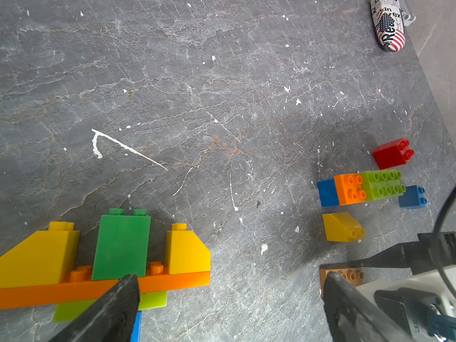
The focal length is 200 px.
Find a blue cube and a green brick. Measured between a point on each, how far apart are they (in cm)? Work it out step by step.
Blue cube: pixel (413, 200), depth: about 32.7 cm
Green brick: pixel (124, 231), depth: about 13.8 cm
Offset across the image: about 36.9 cm
Depth offset = 32.7 - 13.8 = 18.9 cm
Total distance = sqrt(offset across the image^2 + depth offset^2) = sqrt(36.9^2 + 18.9^2) = 41.5 cm
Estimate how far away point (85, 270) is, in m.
0.132
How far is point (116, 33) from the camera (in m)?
0.199
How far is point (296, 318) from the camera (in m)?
0.215
